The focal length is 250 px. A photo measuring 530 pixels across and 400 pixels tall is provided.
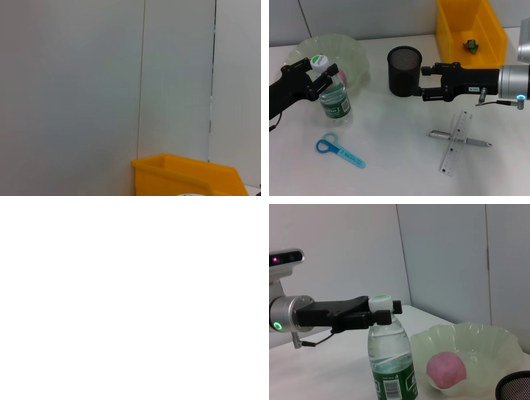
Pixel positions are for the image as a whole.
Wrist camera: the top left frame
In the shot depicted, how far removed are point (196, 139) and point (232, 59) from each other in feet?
0.978

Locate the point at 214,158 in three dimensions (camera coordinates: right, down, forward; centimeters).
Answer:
(30.6, 21.1, 88.4)

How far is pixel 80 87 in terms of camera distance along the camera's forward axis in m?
0.448

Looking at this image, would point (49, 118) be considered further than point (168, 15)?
No

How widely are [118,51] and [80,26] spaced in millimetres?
106

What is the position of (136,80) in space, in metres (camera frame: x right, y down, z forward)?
(0.022, -0.042, 0.574)

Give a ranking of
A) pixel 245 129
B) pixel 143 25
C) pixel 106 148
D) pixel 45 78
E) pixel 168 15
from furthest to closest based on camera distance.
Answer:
1. pixel 245 129
2. pixel 168 15
3. pixel 143 25
4. pixel 106 148
5. pixel 45 78

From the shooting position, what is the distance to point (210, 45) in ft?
2.860

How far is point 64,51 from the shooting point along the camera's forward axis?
42.1 cm

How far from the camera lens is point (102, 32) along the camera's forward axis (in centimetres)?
48.6

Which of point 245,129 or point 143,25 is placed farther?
point 245,129

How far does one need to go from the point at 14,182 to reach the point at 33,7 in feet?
0.852

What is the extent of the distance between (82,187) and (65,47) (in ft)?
0.832

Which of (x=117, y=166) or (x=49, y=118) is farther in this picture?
(x=117, y=166)

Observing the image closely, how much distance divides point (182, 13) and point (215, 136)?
44.3cm

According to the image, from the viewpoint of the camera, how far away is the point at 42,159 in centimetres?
39.8

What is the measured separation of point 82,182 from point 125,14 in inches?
13.87

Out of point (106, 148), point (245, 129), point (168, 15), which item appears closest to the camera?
point (106, 148)

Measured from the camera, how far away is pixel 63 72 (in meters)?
0.421

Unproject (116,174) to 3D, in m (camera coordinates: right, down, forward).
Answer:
(-0.023, 0.160, 0.531)

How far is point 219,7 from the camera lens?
34.62 inches

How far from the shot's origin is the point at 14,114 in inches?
14.21

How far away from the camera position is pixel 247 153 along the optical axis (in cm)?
81.9
